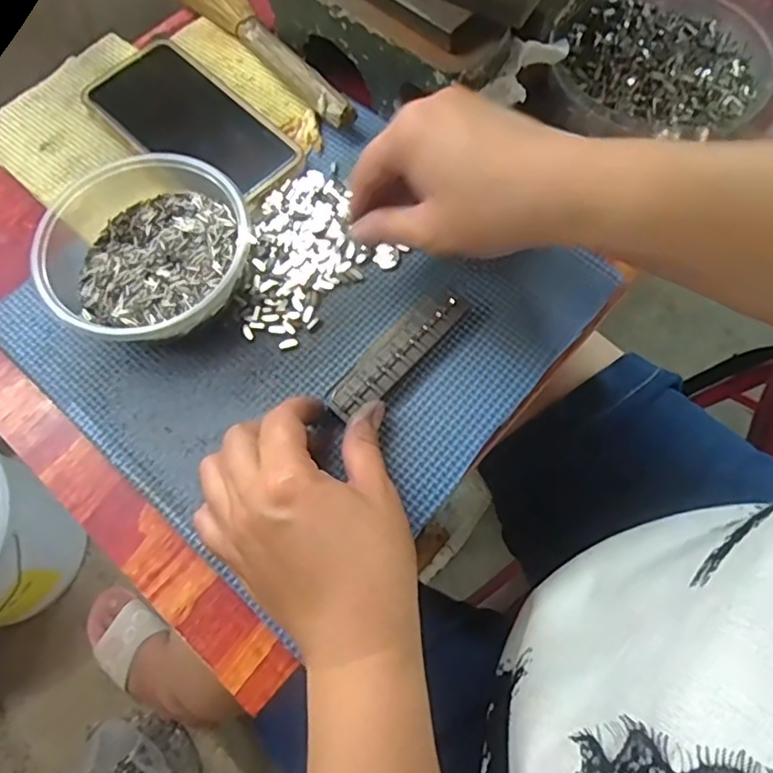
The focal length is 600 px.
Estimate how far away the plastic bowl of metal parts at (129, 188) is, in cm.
34.4
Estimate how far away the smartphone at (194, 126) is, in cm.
39.6
